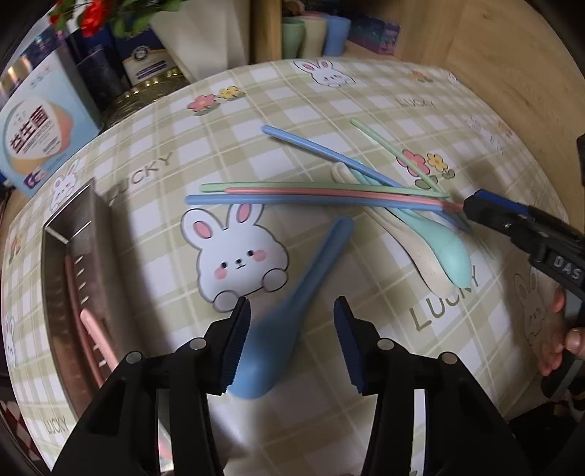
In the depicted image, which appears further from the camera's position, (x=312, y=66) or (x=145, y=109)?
(x=312, y=66)

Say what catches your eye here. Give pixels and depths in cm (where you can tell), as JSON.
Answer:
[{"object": "cream spoon", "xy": [410, 242], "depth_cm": 15.7}, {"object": "steel tray", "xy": [82, 256]}, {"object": "teal spoon", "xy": [439, 245], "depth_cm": 14.1}, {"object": "blue spoon", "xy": [293, 315], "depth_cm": 13.7}, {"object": "pink spoon", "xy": [97, 337]}, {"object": "pink chopstick", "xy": [71, 293]}]

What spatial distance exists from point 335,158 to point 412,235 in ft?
0.299

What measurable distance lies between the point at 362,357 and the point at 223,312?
0.106m

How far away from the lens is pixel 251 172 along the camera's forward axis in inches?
7.73

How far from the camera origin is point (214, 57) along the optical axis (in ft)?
0.833

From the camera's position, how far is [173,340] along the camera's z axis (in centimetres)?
13.7

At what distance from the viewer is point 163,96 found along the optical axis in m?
0.319

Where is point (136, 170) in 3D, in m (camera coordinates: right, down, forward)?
(-0.176, -0.083, 0.202)

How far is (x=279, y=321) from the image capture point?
0.133 meters

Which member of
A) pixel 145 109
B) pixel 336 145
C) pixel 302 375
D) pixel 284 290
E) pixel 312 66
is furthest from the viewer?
pixel 312 66

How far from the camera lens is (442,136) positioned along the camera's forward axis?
23.7cm

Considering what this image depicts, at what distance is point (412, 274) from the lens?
160mm

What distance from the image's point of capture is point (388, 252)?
0.167 meters

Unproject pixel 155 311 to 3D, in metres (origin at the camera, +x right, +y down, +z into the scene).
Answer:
(-0.104, 0.052, 0.145)

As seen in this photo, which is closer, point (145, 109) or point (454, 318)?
point (454, 318)

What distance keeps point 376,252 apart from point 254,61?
0.403 metres

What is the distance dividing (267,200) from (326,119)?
0.137 metres
